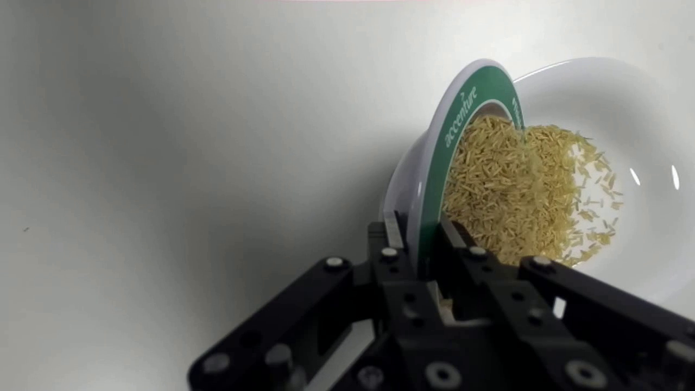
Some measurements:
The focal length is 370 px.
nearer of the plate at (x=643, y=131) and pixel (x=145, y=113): The plate at (x=643, y=131).
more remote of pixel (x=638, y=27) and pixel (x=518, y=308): Pixel (x=638, y=27).
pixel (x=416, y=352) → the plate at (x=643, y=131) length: 31.4 cm.
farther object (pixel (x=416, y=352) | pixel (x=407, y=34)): Pixel (x=407, y=34).
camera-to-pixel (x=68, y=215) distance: 38.6 cm.
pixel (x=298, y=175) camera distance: 34.9 cm.
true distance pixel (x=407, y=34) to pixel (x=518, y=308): 28.2 cm.
